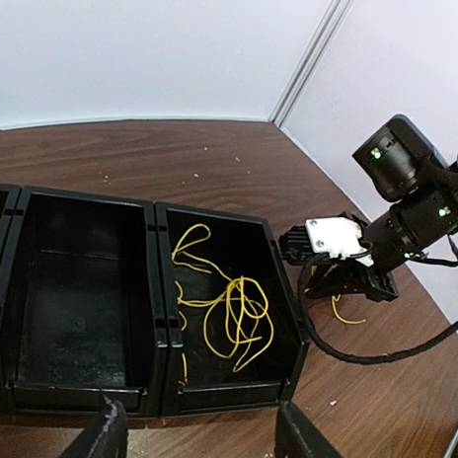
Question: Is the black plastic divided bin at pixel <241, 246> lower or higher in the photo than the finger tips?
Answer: Higher.

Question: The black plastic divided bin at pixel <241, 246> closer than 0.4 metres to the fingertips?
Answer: Yes.

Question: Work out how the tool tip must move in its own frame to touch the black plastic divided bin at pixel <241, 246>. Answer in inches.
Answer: Right: 1.7 inches, down: 2.3 inches, forward: 10.2 inches.

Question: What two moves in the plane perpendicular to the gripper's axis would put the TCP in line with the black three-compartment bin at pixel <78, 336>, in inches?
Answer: Left: 4.3 inches, down: 3.8 inches.

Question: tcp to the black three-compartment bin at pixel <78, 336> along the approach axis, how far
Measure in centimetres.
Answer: Approximately 15.3 centimetres.

